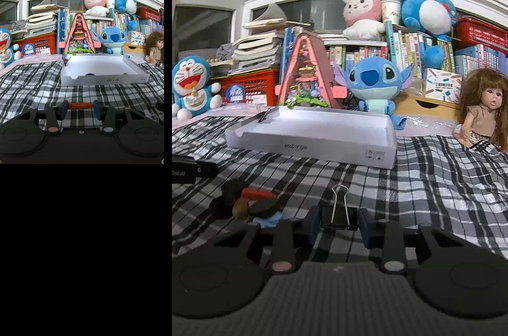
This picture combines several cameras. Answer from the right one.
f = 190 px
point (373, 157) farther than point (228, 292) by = 23.6 cm
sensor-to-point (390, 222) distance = 9.2 cm
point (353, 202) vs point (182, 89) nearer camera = point (353, 202)
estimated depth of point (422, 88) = 52.7 cm
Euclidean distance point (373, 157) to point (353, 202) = 8.9 cm
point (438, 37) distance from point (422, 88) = 21.9 cm
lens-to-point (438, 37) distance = 48.0 cm
